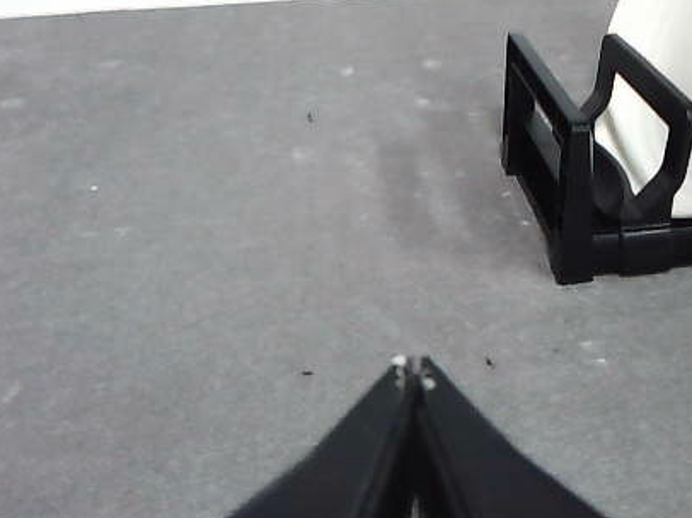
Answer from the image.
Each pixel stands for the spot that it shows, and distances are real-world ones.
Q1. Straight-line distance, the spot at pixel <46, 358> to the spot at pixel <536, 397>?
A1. 0.196m.

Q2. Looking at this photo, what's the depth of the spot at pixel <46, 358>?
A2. 0.328m.

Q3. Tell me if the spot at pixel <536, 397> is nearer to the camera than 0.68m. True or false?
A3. True.

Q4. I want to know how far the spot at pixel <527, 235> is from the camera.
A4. 0.374m.

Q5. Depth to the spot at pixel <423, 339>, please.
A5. 0.317m.

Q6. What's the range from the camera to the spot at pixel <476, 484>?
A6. 0.088m.

